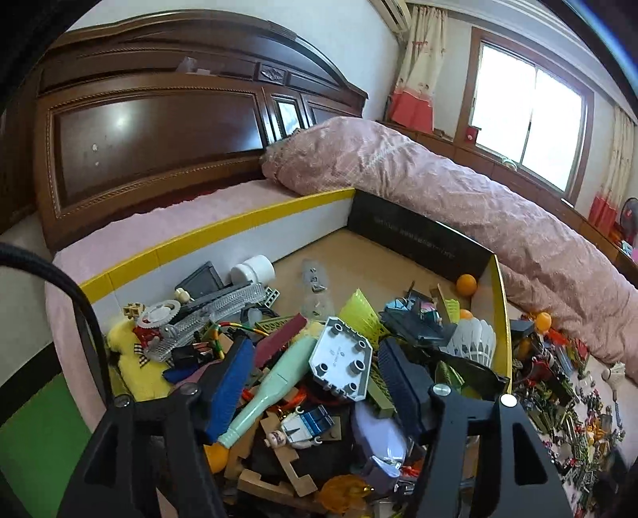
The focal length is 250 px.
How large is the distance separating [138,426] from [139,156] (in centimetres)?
58.5

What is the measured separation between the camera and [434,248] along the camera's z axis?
0.425 m

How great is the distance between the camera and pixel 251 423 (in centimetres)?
11.5

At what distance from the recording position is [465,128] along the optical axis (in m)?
1.829

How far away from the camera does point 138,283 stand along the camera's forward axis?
19.3 cm

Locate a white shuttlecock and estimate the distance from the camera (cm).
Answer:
(472, 340), 18.2 cm

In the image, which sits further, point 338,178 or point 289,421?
point 338,178

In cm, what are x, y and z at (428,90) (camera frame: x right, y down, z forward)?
(107.4, -174.3, 163.6)

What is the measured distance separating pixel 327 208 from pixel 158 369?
1.225ft

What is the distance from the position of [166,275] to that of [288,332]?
14.9 centimetres

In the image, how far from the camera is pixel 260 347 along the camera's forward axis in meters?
0.161

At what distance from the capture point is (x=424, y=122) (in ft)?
5.903

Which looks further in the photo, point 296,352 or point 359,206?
point 359,206

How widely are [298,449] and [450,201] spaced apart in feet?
1.847

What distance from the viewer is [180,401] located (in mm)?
66

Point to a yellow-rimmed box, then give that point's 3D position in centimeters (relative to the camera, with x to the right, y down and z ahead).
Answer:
[223,231], at (-10.6, -5.1, 26.9)

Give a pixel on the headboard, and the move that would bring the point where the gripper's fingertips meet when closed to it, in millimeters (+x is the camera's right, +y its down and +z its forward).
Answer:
(159, 132), offset (-378, -384, 302)

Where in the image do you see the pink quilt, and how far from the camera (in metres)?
[458, 191], 0.513 metres

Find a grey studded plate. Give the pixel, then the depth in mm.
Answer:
(341, 356), 163 mm

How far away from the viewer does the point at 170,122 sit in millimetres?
450

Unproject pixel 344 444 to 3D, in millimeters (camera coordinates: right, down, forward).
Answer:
(18, 99, 118)
